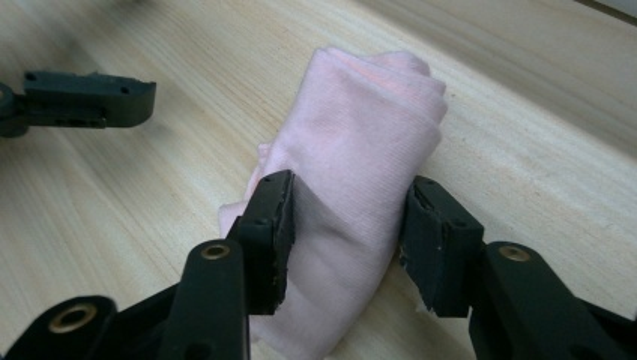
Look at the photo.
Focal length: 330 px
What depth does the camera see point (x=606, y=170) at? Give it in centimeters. 10.5 cm
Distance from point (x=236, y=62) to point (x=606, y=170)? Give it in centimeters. 14.7 cm
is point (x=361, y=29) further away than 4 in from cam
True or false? true
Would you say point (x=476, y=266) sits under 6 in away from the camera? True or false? true
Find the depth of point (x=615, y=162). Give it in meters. 0.105 m
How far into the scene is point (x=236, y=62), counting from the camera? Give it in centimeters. 14.9 cm
